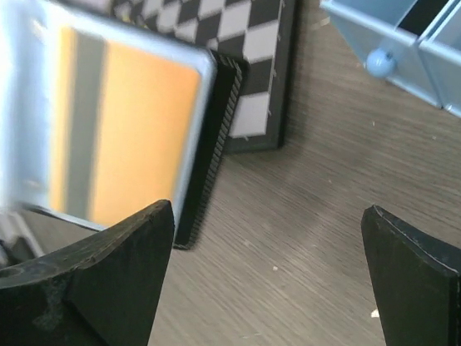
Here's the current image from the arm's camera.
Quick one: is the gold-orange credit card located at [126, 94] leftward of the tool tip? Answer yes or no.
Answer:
Yes.
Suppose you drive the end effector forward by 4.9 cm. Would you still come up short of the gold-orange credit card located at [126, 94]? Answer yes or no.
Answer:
No.
